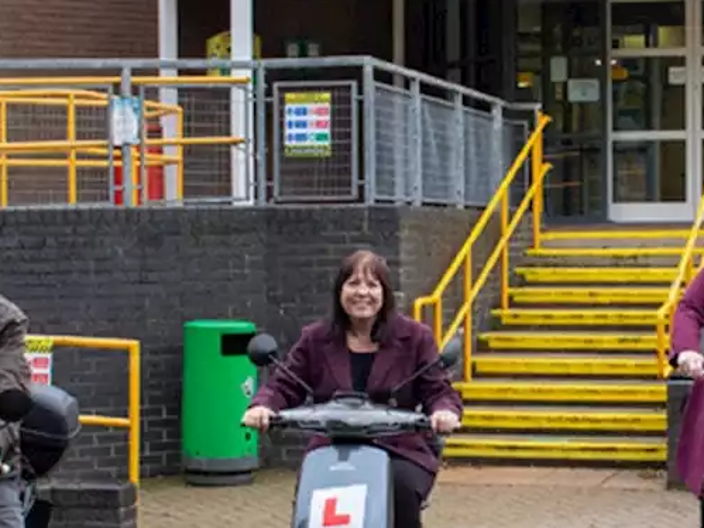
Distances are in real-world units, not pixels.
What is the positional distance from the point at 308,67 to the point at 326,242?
132 centimetres

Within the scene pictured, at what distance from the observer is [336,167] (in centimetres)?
1298

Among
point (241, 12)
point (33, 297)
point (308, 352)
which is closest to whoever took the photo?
point (308, 352)

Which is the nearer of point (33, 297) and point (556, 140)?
point (33, 297)

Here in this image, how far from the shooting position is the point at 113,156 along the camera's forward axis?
508 inches

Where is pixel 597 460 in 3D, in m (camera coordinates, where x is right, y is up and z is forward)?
(1.71, -1.37, 11.95)

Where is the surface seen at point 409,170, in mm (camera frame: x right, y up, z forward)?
(463, 748, 13857)

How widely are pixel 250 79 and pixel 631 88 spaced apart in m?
7.69

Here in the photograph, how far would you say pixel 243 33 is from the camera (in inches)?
709

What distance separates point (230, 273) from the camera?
12631 millimetres

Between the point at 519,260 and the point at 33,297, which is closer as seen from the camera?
the point at 33,297

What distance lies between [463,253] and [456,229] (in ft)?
1.63

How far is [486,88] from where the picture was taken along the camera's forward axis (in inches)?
806

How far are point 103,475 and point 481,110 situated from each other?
7.03 metres

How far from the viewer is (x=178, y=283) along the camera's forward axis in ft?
40.9

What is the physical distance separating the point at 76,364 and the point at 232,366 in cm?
109

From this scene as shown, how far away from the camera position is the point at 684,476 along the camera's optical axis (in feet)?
21.9

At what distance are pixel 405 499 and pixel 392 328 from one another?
2.07 ft

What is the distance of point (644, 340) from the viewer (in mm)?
13273

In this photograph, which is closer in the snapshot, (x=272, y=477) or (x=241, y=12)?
(x=272, y=477)

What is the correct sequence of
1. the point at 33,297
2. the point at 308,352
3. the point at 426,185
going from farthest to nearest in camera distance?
the point at 426,185 → the point at 33,297 → the point at 308,352

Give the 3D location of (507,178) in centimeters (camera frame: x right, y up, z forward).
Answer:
(137, 75, 1526)

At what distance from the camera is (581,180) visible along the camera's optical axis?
19720 millimetres
